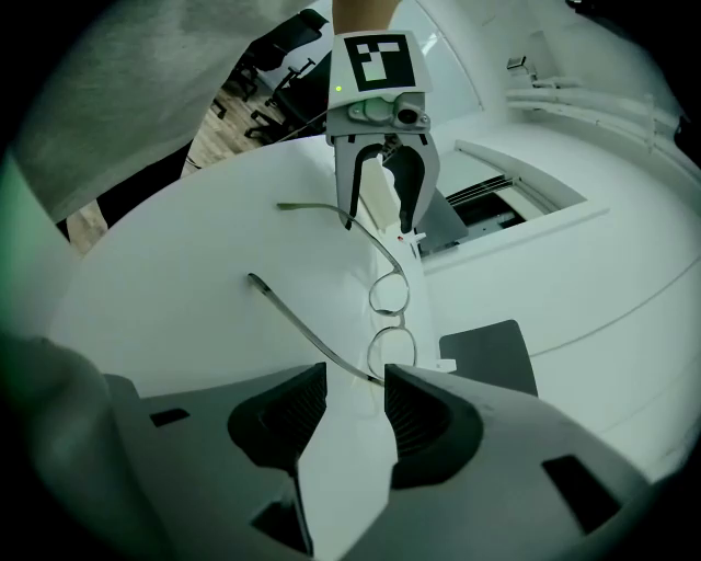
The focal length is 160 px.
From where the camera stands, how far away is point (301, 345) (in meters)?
0.111

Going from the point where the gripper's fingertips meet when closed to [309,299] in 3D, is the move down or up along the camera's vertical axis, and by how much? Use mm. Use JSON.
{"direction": "up", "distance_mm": 38}

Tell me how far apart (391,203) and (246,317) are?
0.303 metres

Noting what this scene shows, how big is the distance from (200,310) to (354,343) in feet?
0.435

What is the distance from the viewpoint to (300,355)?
0.108 meters

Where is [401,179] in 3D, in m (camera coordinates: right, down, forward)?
(0.060, -0.126, 0.181)

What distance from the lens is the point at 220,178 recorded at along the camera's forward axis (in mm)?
88

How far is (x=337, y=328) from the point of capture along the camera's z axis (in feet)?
0.489

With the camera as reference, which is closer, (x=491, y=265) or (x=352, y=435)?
(x=352, y=435)

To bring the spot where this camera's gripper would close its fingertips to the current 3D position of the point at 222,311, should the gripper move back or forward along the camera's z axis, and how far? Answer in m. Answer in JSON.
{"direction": "back", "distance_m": 0.031}

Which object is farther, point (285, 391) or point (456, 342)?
point (456, 342)

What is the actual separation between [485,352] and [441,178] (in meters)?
1.939

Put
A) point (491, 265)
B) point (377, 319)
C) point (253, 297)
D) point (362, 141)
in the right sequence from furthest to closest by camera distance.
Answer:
point (491, 265) > point (377, 319) > point (362, 141) > point (253, 297)

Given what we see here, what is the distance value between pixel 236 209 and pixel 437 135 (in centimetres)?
290.2

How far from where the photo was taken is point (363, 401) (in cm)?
14.3

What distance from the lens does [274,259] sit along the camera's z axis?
0.114 metres

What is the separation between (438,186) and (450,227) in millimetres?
1143

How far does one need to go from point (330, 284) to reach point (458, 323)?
1.959ft

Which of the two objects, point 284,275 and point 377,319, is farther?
point 377,319

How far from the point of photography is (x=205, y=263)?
0.241ft

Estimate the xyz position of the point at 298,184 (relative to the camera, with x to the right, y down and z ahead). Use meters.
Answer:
(-0.059, -0.106, 0.161)

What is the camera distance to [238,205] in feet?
0.320

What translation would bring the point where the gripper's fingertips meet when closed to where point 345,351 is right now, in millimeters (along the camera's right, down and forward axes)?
(0, 12, 41)

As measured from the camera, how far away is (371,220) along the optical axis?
0.320 metres

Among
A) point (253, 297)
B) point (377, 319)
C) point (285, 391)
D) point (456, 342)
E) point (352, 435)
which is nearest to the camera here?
point (285, 391)

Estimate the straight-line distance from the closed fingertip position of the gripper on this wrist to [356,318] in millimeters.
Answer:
74

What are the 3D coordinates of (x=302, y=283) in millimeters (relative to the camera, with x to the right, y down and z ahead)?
(-40, 1, 131)
